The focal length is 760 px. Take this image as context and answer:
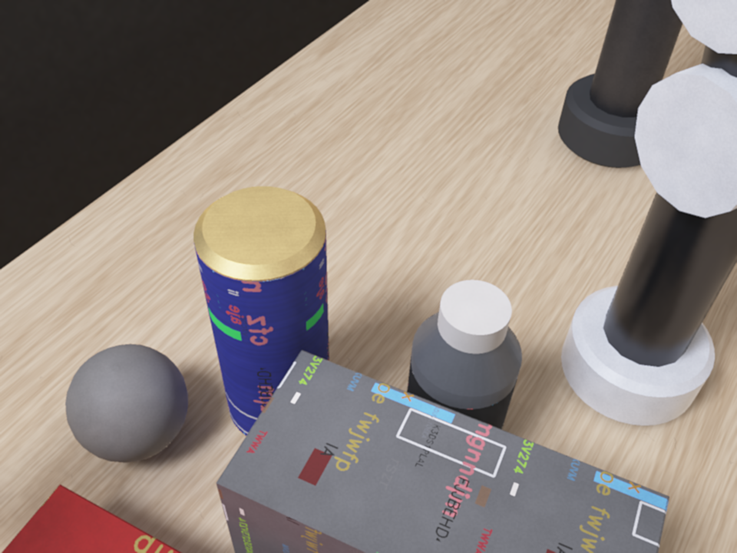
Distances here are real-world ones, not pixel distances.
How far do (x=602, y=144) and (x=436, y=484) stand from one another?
13.03 inches

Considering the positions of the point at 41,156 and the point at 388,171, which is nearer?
the point at 388,171

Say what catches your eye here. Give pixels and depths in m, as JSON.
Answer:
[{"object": "bottle", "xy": [467, 353], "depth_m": 0.320}]

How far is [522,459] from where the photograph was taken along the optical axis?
27.9 centimetres

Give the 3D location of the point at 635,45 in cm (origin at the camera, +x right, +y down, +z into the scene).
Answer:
(17.0, -14.7, 48.2)

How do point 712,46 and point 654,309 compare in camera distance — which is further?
point 654,309

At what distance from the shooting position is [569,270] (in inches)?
18.57

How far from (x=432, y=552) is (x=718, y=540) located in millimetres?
180

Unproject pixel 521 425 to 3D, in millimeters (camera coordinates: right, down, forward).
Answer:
(80, 78, 397)

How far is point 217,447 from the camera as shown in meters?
0.384

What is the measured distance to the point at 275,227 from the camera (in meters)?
0.300

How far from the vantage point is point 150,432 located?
1.138 feet

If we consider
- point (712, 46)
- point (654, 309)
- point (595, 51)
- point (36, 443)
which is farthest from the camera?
point (595, 51)

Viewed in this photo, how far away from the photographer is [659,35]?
475 millimetres

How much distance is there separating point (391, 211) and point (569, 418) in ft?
0.594

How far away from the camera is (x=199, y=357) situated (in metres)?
0.421

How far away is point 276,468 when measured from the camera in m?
0.274
